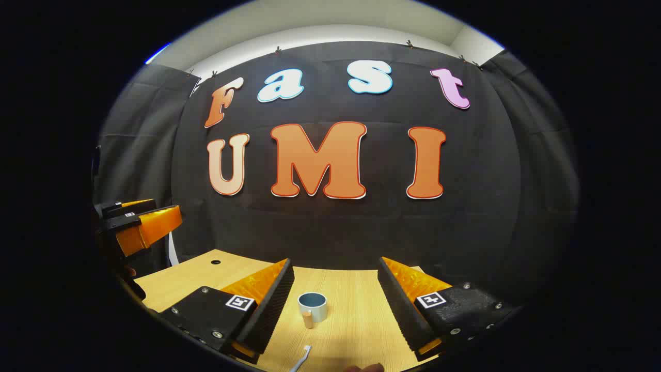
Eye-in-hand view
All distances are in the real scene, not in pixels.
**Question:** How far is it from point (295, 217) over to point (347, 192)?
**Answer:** 22.3 cm

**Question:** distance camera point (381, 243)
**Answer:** 58.1 cm

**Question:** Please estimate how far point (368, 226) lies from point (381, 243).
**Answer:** 9.9 cm

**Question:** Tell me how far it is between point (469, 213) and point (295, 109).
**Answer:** 85.7 cm

